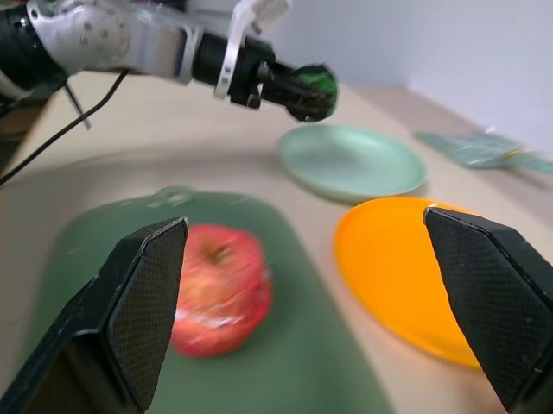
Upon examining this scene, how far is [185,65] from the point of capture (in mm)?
314

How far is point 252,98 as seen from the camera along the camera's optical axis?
12.97 inches

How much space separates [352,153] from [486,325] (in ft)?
1.471

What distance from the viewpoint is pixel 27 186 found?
34.7 centimetres

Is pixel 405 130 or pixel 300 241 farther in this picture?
pixel 405 130

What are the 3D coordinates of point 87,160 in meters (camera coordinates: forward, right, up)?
(0.403, -0.219, 0.054)

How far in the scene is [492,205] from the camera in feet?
1.384

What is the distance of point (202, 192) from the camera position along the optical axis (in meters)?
0.371

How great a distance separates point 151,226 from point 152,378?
0.035 metres

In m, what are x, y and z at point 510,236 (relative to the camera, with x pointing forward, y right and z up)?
(0.073, 0.052, -0.007)

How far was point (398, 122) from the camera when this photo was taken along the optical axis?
644 mm

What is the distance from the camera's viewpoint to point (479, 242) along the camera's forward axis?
0.076 meters

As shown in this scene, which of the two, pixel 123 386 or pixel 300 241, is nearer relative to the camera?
pixel 123 386

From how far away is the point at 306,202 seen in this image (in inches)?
15.03

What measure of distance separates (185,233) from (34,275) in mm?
228

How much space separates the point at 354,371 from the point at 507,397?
170 millimetres

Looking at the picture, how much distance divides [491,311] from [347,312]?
0.200m

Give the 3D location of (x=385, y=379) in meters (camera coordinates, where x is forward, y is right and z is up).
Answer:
(0.220, 0.074, -0.113)

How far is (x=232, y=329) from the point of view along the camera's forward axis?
0.197 meters

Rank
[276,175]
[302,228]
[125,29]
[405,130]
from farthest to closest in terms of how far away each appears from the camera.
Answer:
[405,130]
[276,175]
[302,228]
[125,29]

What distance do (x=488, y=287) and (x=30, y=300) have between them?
280 mm

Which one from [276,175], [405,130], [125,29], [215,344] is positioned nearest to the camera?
[215,344]

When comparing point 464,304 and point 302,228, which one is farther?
point 302,228
